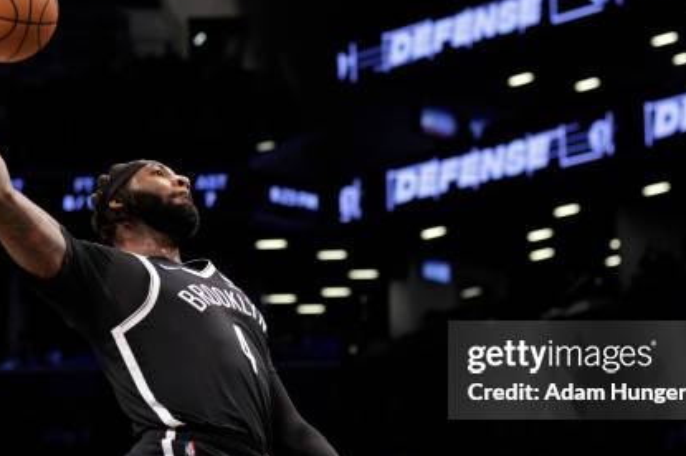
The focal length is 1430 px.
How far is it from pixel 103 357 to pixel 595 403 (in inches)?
417

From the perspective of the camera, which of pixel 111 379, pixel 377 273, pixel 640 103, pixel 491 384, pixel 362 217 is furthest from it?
pixel 377 273

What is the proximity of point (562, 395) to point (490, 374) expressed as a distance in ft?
2.40

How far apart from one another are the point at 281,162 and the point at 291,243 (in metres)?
1.48

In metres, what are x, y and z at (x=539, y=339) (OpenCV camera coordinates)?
(1.93, 1.09, 13.97)

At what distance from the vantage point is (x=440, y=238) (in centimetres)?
2527

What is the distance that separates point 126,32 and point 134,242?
85.5 feet

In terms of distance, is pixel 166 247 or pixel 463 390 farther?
pixel 463 390

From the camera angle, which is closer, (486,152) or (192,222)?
(192,222)

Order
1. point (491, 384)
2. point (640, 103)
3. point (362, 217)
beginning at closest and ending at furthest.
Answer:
point (491, 384), point (640, 103), point (362, 217)

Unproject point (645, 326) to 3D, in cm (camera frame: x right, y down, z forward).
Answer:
(295, 96, 1388)

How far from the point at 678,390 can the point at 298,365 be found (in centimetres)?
837

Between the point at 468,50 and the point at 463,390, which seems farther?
the point at 468,50

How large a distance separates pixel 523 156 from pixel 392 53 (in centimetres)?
378

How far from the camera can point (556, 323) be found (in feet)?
48.0

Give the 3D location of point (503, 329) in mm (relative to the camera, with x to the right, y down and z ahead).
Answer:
(1636, 1037, 14552)

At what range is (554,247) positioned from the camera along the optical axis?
82.5 ft

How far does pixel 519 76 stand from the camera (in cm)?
2445

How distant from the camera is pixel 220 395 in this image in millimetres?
3688

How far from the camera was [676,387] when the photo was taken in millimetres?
13348

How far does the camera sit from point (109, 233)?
4.09 m

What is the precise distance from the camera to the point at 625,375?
13627 mm

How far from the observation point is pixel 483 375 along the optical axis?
13874 millimetres
